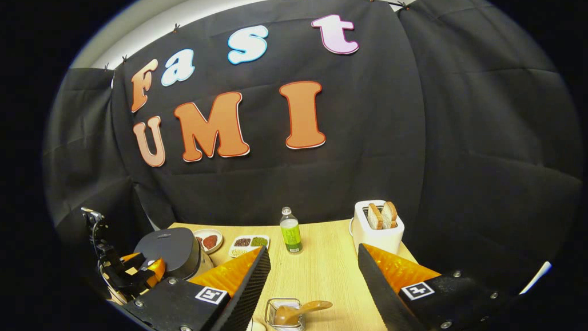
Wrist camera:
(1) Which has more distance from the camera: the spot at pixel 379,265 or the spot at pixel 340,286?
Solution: the spot at pixel 340,286
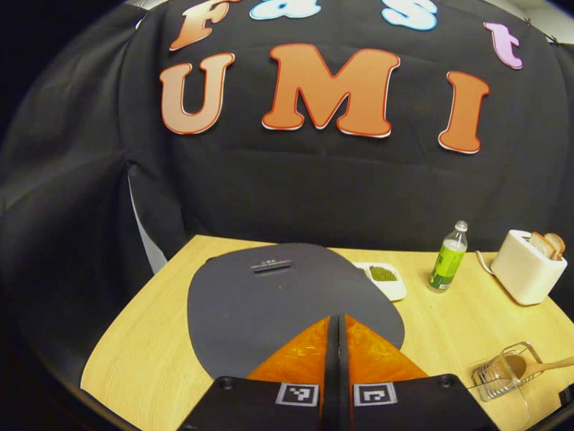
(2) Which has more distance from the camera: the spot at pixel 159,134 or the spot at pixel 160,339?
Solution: the spot at pixel 159,134
